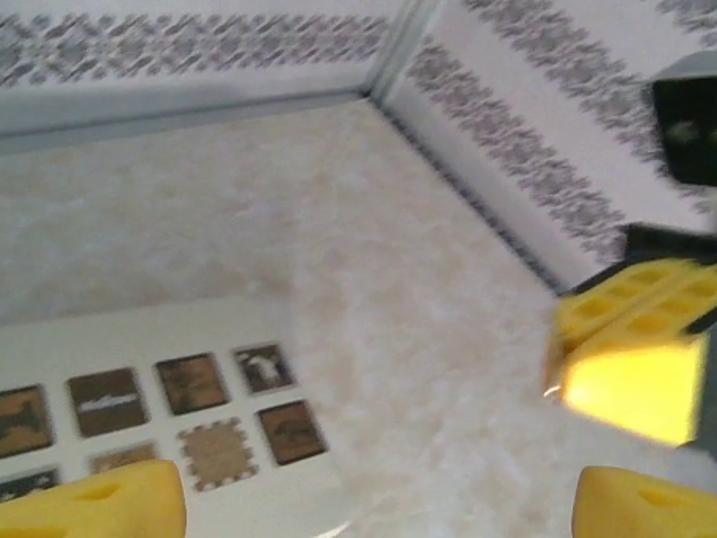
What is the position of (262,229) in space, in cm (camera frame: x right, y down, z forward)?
(-9.7, -4.0, 62.9)

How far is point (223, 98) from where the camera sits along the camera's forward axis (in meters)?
0.754

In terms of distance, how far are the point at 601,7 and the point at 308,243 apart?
43.3 centimetres

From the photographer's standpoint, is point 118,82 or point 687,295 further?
point 118,82

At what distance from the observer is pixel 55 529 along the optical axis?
72mm

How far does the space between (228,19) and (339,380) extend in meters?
0.409

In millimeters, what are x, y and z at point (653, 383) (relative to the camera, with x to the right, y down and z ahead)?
(82, 32, 169)

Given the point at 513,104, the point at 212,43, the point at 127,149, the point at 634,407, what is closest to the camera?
the point at 634,407

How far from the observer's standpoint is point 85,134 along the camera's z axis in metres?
0.627

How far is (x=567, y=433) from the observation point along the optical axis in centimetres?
61.9

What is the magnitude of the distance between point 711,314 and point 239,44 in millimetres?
646

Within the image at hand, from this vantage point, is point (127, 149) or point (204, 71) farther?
point (204, 71)

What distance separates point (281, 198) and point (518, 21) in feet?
1.255

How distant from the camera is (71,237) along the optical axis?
1.730 ft

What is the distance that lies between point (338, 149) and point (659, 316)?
631 millimetres

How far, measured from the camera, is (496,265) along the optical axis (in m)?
0.758

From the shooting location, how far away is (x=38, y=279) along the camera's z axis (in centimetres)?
48.9

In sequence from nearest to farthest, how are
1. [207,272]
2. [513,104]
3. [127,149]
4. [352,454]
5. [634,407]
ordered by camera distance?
1. [634,407]
2. [352,454]
3. [207,272]
4. [127,149]
5. [513,104]

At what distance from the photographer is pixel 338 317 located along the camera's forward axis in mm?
594

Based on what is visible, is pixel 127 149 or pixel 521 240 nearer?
pixel 127 149

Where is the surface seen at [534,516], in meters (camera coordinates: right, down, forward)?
(0.155, 0.218, 0.537)

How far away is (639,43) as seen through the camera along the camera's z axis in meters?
0.682

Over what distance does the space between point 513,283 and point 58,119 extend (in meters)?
0.533
